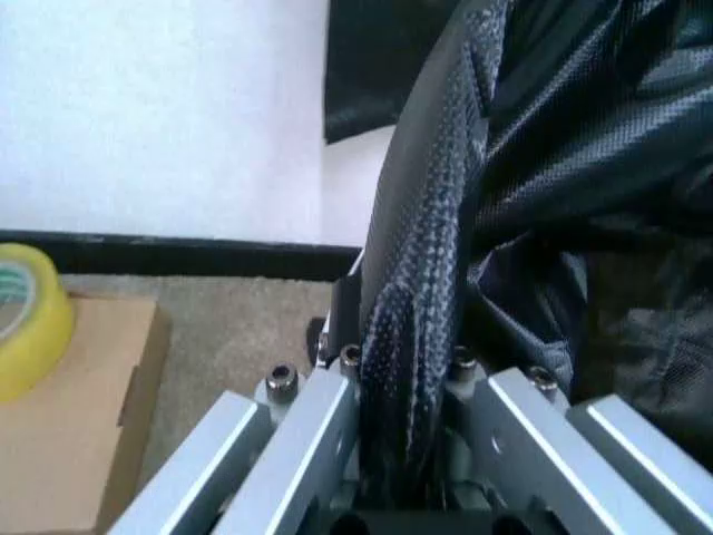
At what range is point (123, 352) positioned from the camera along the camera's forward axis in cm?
37.5

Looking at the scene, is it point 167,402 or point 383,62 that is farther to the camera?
point 167,402

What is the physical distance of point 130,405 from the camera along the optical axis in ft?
1.164

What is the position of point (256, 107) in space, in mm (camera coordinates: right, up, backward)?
(-104, 131, -387)

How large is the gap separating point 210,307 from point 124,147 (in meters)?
0.176

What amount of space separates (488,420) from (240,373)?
15.95 inches

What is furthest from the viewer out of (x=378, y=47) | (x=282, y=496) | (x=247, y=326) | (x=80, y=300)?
(x=247, y=326)

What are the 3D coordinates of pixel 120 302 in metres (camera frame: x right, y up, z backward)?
(-0.262, -0.027, -0.404)

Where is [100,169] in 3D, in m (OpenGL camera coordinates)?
(-0.290, 0.086, -0.411)

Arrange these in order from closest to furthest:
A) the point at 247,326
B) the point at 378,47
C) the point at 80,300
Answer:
the point at 378,47 → the point at 80,300 → the point at 247,326

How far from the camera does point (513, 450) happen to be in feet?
0.251

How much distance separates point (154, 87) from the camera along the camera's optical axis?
0.366 meters

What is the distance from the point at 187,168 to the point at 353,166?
0.195 meters

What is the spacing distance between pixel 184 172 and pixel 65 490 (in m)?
0.259

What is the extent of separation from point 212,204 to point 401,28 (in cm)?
27.5

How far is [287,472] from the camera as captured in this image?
65 millimetres

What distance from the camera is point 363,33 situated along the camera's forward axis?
0.307 m

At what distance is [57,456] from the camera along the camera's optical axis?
31.4 cm

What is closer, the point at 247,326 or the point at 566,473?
the point at 566,473

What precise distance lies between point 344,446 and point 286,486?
0.026m

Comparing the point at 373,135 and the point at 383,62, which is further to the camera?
the point at 373,135

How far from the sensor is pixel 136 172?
416mm

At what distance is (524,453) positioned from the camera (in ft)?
0.239
